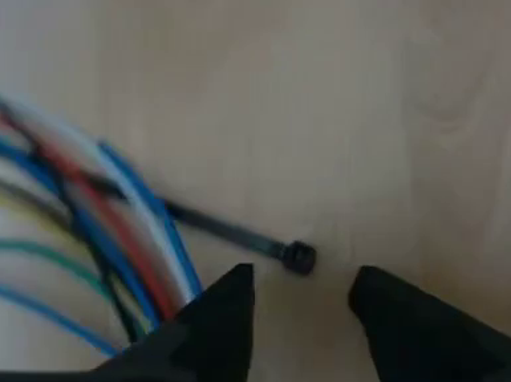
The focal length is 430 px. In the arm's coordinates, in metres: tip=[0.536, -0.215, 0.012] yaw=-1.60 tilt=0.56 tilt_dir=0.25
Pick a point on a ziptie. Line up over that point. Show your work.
Ziptie: pixel (232, 236)
Going straight down, the gripper lands at: (313, 282)
Gap right in the picture ≈ -0.021 m
Gap up in the picture ≈ 0.012 m
Picture right, in the arm's axes = (cos(yaw), sin(yaw)) = (cos(-1.60), sin(-1.60)) = (-0.029, -1.000)
Picture up, in the arm's axes = (-sin(yaw), cos(yaw)) = (1.000, -0.029)
Move = gap right × picture right + gap up × picture up = -0.021 × (-0.029, -1.000) + 0.012 × (1.000, -0.029) = (0.013, 0.021) m
Target = tip + move = (0.536, -0.215) + (0.013, 0.021) = (0.549, -0.194) m
Distance to move = √(0.013² + 0.021²) = 0.025 m
Already lined up (within 0.02 m)? 0.025 ≥ 0.02, so no
